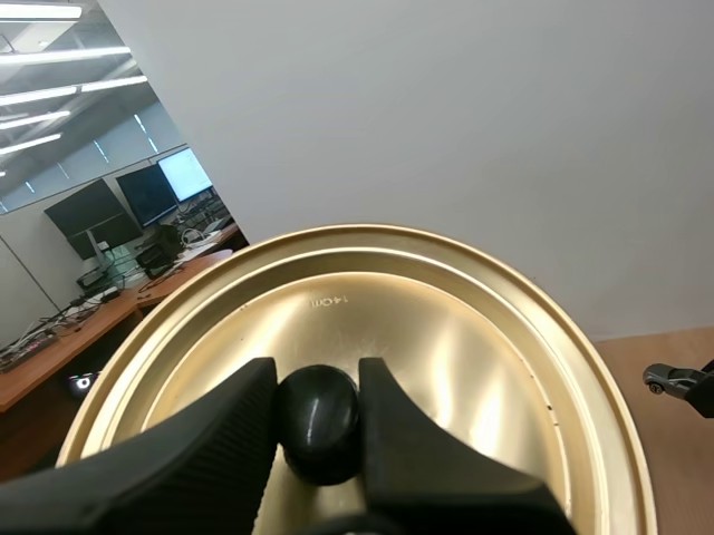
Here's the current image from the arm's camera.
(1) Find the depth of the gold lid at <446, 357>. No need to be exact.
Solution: 15 cm
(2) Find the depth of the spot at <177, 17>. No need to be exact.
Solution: 53 cm
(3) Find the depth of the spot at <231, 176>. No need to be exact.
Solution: 64 cm
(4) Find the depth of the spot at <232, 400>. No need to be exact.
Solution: 9 cm
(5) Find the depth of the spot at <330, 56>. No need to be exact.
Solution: 51 cm
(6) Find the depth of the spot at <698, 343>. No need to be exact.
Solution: 52 cm
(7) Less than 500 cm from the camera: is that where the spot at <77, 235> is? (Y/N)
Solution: Y
